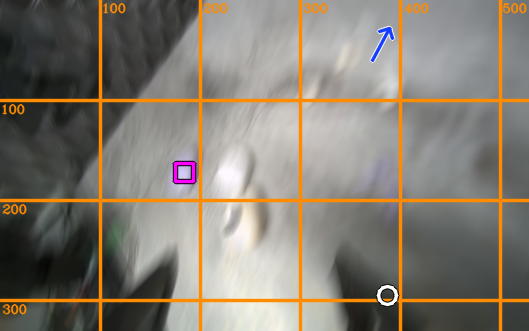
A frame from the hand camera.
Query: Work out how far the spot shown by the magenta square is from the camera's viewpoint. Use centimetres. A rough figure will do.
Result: 29 cm.
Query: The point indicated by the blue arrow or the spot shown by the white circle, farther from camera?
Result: The point indicated by the blue arrow.
